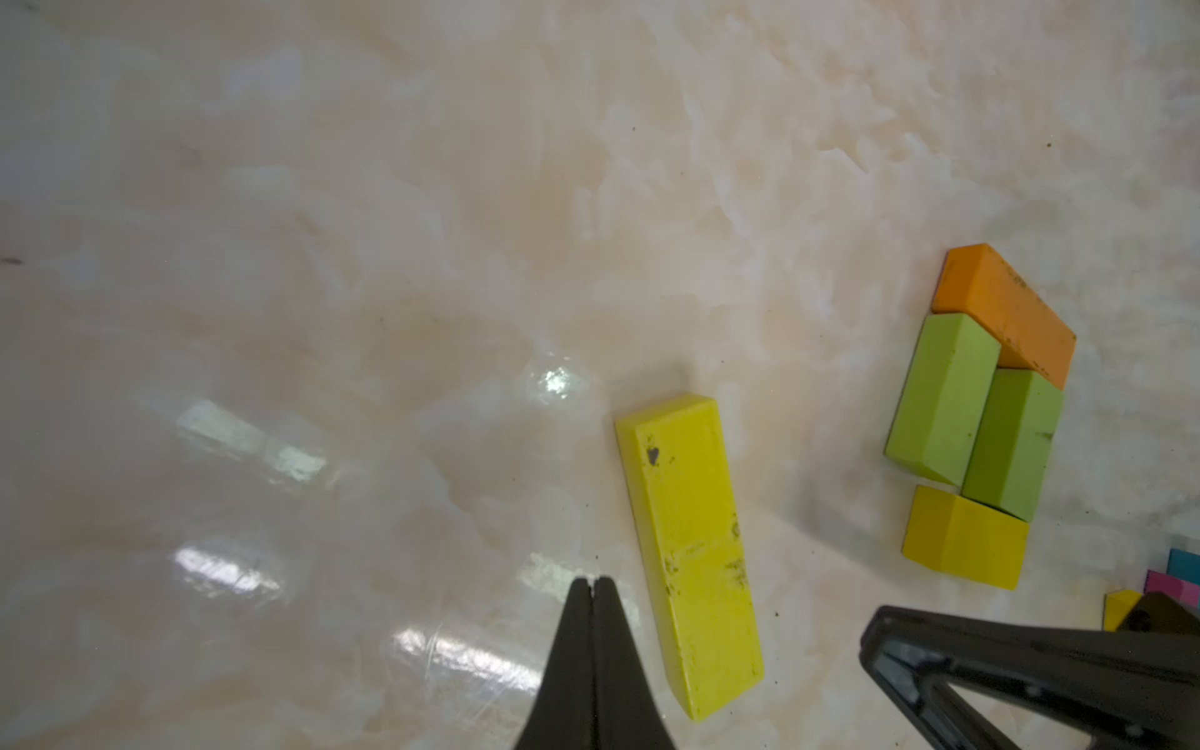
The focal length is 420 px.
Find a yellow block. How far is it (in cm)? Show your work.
Pixel: (964, 540)
Opposite edges: (956, 575), (975, 503)
Apparent size = √((975 − 956)² + (575 − 503)²) = 74 px
Physical size ≈ 2.9 cm
Distance from the camera = focal length × physical size / apparent size = 420 × 2.9 / 74 = 16.5 cm
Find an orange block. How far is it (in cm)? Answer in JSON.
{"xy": [981, 287], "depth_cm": 17.1}
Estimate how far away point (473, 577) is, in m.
0.12
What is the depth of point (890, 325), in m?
0.17
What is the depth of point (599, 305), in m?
0.12
